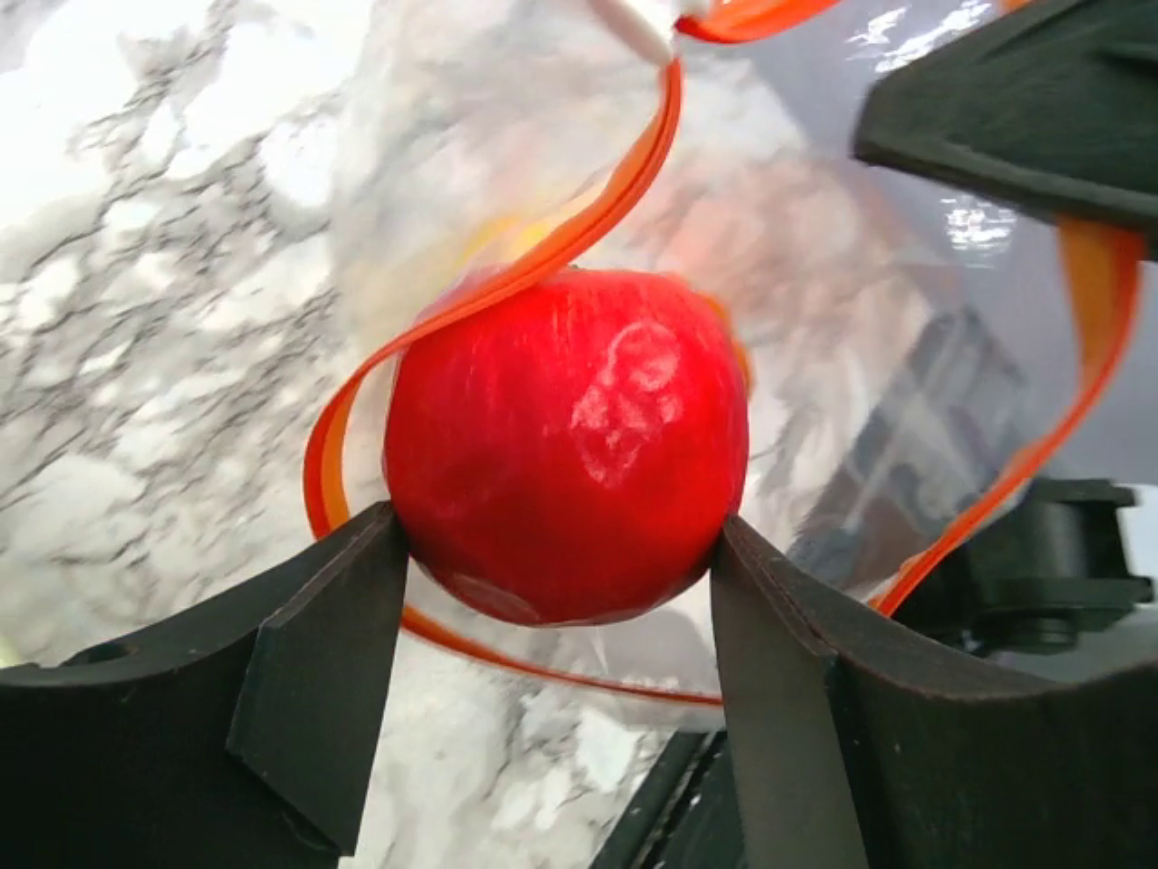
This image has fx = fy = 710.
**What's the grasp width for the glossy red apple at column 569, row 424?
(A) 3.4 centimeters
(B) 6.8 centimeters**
(B)

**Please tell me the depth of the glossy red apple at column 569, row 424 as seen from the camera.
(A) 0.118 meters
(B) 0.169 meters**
(A)

